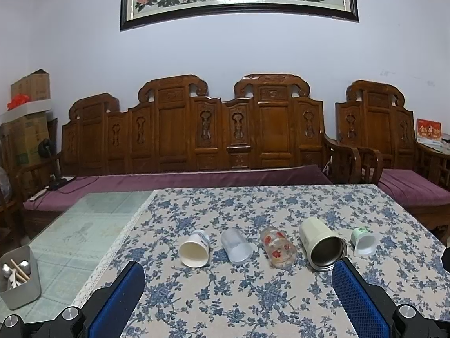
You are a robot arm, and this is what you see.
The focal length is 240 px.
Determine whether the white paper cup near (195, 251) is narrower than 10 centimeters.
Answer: yes
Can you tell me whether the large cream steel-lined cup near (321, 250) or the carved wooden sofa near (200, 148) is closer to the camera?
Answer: the large cream steel-lined cup
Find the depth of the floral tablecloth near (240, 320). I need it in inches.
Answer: roughly 15.7 inches
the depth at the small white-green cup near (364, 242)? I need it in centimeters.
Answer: roughly 54.0 centimeters
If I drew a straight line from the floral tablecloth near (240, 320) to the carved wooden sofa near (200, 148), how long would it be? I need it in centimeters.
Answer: roughly 137.2 centimeters
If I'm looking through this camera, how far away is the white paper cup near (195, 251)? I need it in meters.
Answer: roughly 0.537 meters
